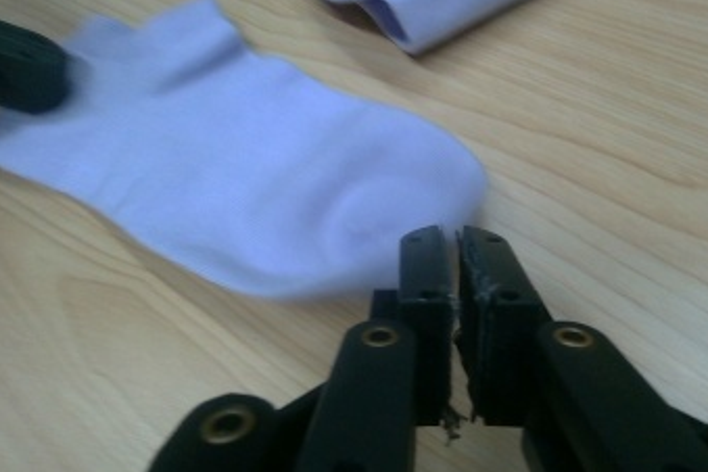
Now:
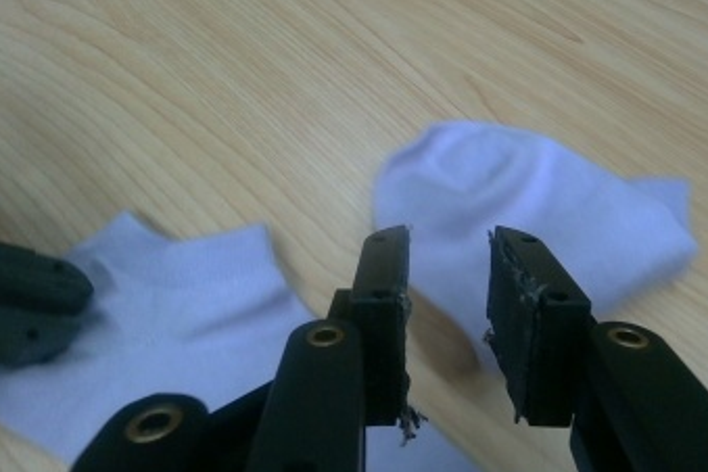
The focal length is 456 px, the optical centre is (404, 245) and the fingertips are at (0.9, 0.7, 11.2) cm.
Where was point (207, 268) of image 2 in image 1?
[168, 35]
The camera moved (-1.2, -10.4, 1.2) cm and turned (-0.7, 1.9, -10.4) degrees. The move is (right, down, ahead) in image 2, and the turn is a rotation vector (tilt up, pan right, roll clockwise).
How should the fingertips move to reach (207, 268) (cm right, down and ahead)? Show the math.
In image 1: (168, 35)
Lens distortion: small
With the camera's turn undone = (168, 35) rotated by (0.7, -1.9, 10.4) degrees = (191, -17)
Shift in y = -17 - 268 = -285 px
Pixels from centre = -17 - 245 = -262 px
Depth = (focal length * move down - pixels from centre * move ahead) / shift = (456 * (-10.4) - (-262) * 1.2) / (-285) = (-4742.4 - (-314.4)) / (-285) = -4428 / (-285) = 15.5 cm
Right of the camera = (x - centre x) * depth / focal length = (207 - 404) * 15.5 / 456 = -6.7 cm
Down from the camera = (y - centre y) * depth / focal length = (268 - 245) * 15.5 / 456 = 0.8 cm
Offset = (right, down, depth) - fingertips = (-6.7, 0.8, 15.5) - (0.9, 0.7, 11.2) = (-7.6, 0.1, 4.3) cm
If I closed now, would that point be between the fingertips? no
